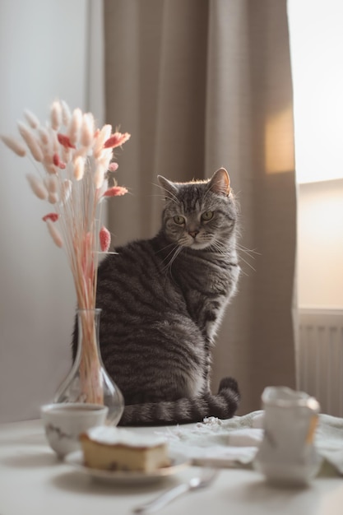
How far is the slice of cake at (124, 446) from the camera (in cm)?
84.5
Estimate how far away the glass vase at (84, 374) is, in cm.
113.0
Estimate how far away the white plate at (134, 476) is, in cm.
84.4
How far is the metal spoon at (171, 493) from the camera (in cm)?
81.6
